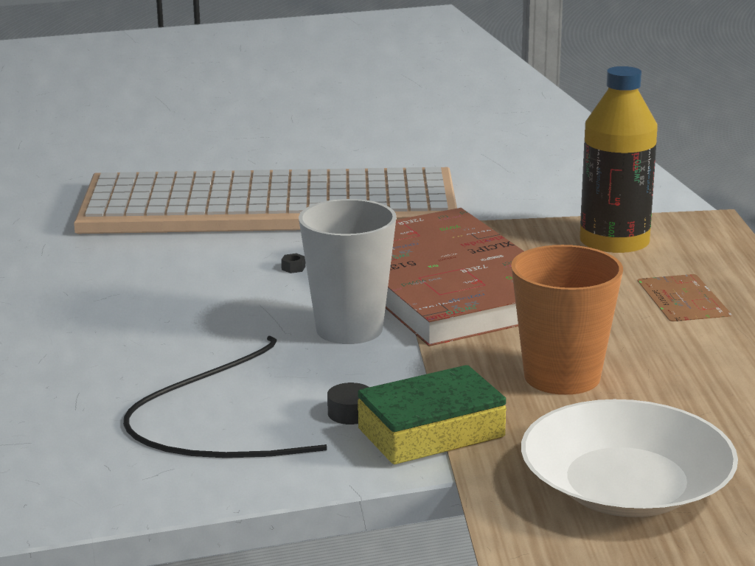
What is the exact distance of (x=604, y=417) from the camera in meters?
1.122

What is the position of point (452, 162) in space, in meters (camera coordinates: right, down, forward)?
(0.078, -0.126, 1.660)

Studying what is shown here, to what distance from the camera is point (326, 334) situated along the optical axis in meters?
1.278

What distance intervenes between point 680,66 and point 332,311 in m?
3.670

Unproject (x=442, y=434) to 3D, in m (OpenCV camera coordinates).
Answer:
(0.045, 0.105, 1.105)

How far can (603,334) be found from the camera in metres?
1.175

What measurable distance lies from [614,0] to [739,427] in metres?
4.497

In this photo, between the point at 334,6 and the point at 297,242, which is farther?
the point at 334,6

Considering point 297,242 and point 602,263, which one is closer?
point 602,263

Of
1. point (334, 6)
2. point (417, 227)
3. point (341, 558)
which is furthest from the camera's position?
point (334, 6)

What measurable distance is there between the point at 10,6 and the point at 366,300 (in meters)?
4.500

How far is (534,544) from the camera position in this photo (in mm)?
1009

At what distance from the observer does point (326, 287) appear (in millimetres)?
1252

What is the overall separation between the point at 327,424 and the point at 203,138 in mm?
653

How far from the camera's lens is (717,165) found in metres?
3.966

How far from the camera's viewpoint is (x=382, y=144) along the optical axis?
171.3 centimetres

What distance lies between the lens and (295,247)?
1.455 metres
